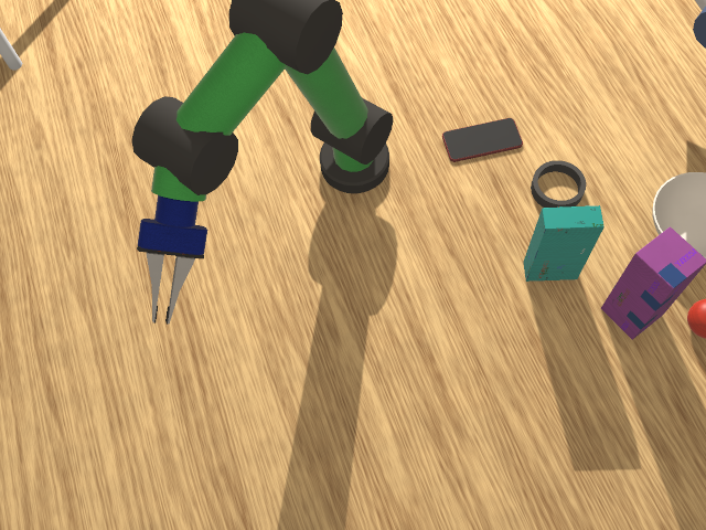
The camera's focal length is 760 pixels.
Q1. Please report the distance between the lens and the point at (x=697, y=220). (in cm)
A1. 133

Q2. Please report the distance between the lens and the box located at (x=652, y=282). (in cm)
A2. 110

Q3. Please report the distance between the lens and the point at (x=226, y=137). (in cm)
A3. 102

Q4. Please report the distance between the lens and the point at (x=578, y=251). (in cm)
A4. 120

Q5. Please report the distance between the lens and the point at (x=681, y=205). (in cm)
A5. 134

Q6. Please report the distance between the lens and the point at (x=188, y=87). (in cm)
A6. 152

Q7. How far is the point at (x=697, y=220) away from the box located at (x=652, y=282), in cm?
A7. 31

